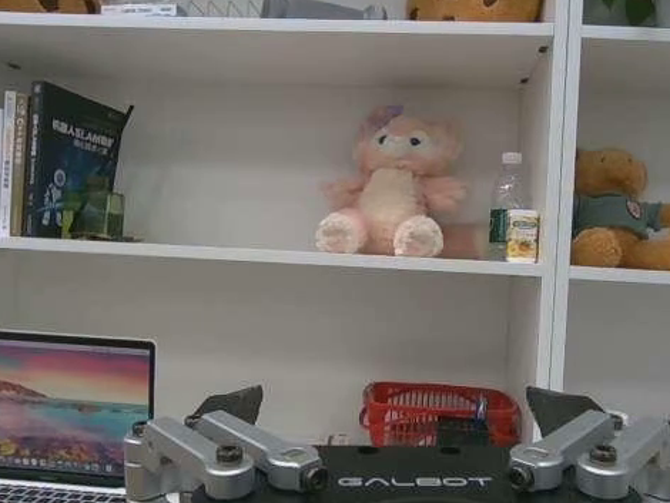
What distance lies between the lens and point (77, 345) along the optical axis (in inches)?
29.40

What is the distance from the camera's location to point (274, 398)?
1.06 meters

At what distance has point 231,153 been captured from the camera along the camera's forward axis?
108.8cm

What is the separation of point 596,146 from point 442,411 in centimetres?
56.6

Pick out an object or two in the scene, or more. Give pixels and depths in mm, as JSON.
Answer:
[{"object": "laptop", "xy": [40, 431], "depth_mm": 771}]

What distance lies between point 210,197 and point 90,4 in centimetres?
40.7

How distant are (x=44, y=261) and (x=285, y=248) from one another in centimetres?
48.2

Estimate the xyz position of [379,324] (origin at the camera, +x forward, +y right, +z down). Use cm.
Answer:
(104.3, 8.5, 13.7)

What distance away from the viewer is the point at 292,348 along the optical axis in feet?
3.48

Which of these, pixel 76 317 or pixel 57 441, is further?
pixel 76 317

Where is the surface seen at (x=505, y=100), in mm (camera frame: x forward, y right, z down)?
(1025, 317, -281)

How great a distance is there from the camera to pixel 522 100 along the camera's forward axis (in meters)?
1.00

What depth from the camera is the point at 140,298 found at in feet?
3.61

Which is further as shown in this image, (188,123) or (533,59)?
(188,123)

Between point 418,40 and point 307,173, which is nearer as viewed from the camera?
point 418,40

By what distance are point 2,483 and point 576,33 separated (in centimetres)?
100.9

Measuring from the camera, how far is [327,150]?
106.3 centimetres

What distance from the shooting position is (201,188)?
109.4 cm
